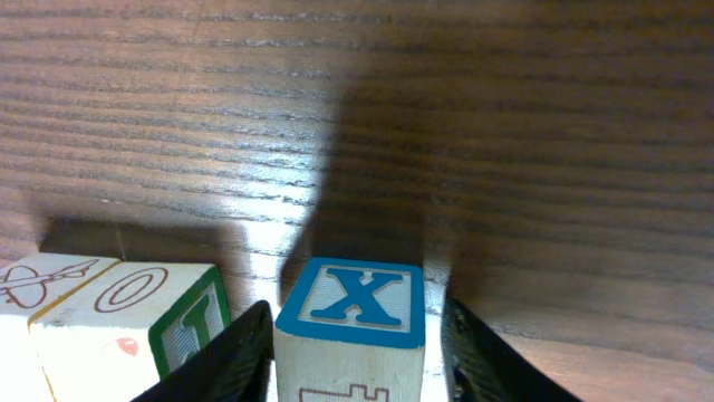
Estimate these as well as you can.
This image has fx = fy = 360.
Q: Which way is the white block seen at [46, 277] from the fingertips, left or right, and how far? Use a full sentence.
A: I need to move sideways to line up with the white block seen at [46, 277], and the move is 8.4 cm left.
Q: With 1.8 cm more along my pointing direction, would I still be short of the white block seen at [46, 277]?
A: no
Q: Tell me whether the white block seen at [46, 277] is above or below the gripper axis in the wrist view, and how far. Use a full sentence.
A: The gripper's vertical error to the white block seen at [46, 277], expressed in its own frame, is 1.1 cm up.
